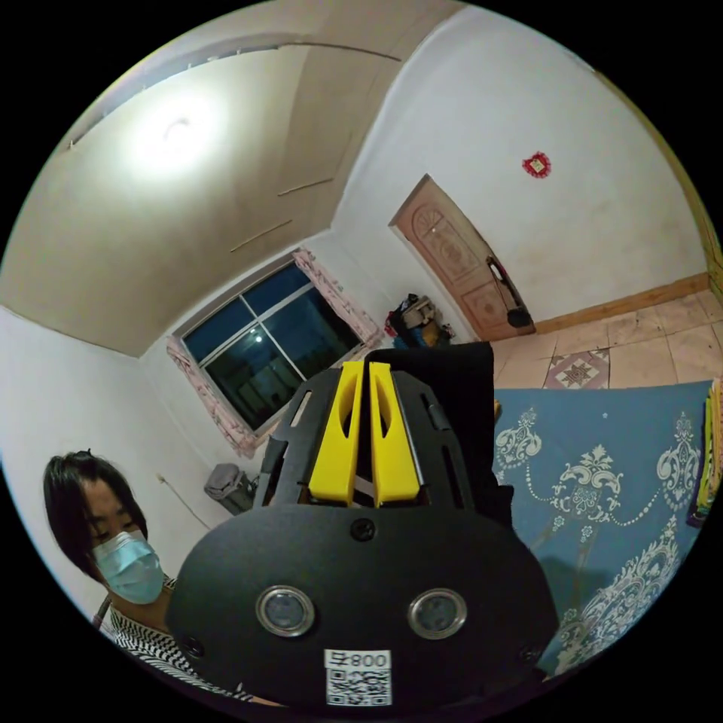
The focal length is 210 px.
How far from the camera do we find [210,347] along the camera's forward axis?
143.19 inches

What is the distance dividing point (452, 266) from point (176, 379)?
5305 mm

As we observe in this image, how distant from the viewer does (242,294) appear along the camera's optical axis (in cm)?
384.1

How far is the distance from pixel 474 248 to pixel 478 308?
0.934m

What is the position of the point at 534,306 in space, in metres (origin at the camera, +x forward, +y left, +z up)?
(2.147, -2.267, 0.800)

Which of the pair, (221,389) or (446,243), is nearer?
(446,243)

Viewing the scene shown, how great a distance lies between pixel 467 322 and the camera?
3.237m

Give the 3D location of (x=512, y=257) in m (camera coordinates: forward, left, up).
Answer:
(1.997, -1.865, 1.350)

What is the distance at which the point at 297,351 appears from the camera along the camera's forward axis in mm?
4098

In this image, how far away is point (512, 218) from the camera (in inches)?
65.25

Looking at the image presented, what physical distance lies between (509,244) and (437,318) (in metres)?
1.766

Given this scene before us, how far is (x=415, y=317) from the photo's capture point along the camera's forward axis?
341.9 centimetres

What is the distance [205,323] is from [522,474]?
5.051m

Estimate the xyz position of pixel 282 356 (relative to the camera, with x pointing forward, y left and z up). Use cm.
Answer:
(402.6, 152.5, 22.0)

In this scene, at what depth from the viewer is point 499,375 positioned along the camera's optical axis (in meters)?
2.313

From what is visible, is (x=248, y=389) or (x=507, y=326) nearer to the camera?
(x=507, y=326)

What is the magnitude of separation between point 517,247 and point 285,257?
13.231 ft

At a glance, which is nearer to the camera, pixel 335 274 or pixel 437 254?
pixel 437 254

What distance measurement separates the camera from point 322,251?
13.031 feet

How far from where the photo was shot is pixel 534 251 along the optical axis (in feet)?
5.643

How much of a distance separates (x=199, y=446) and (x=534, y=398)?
4957mm
